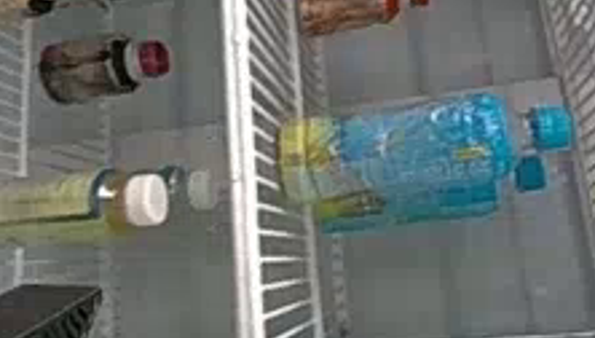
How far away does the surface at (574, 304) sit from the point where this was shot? 0.624 metres
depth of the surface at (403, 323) 0.657 metres
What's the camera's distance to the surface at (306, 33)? 0.581 metres
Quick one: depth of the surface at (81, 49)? 0.593 metres
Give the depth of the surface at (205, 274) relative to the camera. 0.718 metres
